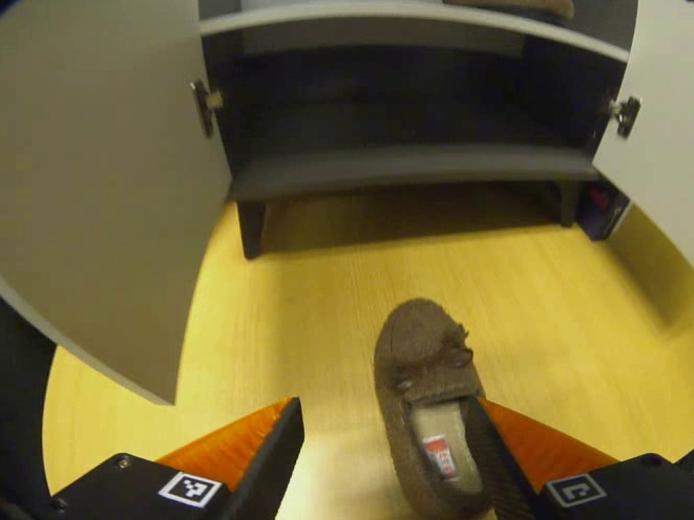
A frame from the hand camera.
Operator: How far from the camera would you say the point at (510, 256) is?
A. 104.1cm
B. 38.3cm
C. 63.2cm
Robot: B.
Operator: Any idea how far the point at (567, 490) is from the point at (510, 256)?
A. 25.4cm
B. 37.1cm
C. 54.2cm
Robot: B.
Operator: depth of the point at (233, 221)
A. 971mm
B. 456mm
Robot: B.
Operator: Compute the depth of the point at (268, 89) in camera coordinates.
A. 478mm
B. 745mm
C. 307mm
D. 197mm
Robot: A.
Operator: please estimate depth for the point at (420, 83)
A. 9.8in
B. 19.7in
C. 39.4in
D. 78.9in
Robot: B.
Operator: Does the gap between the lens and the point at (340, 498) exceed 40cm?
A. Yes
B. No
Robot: B.
